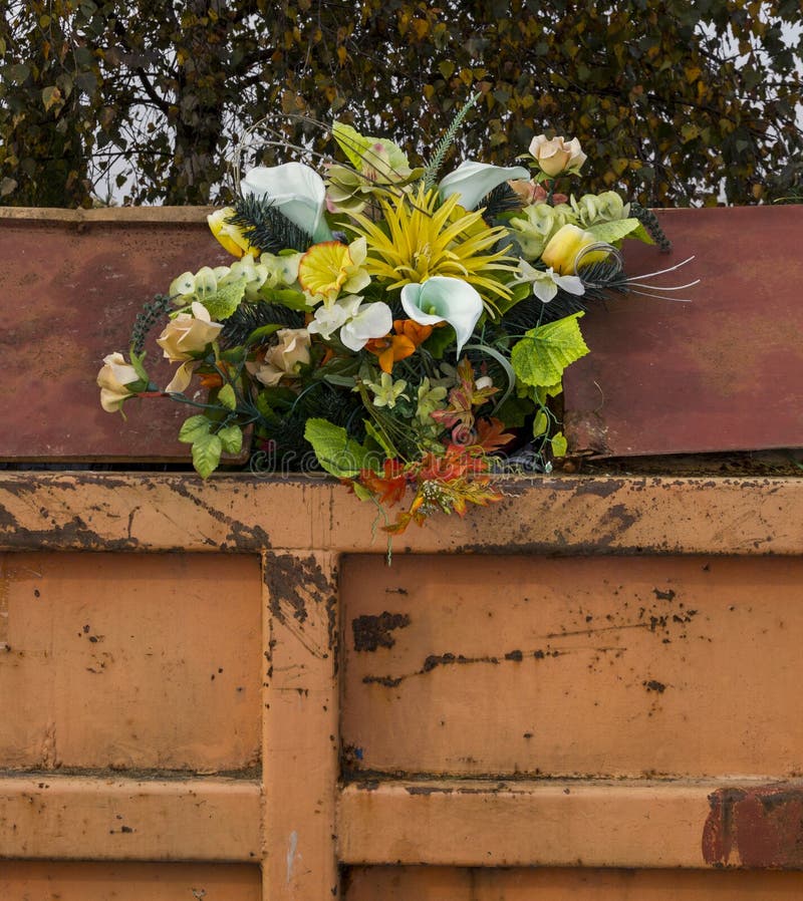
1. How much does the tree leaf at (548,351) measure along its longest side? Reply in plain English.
I'd guess 0.08m.
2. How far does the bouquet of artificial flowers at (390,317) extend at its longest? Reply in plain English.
I make the bouquet of artificial flowers at (390,317) about 0.55m.
